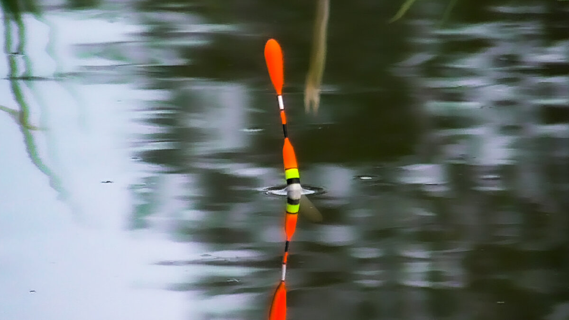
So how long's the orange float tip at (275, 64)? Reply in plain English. Measured along its longest side, the orange float tip at (275, 64) is about 4.4 cm.
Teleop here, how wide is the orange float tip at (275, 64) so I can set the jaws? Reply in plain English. The estimated width of the orange float tip at (275, 64) is 1.2 cm.
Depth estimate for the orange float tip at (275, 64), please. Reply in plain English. Along the camera's viewing axis, the orange float tip at (275, 64) is 61.2 cm out.
